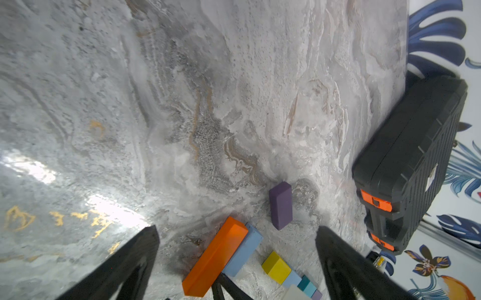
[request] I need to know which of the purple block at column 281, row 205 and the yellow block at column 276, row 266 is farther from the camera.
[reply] the yellow block
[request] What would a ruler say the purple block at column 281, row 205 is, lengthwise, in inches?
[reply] approx. 2.5 inches
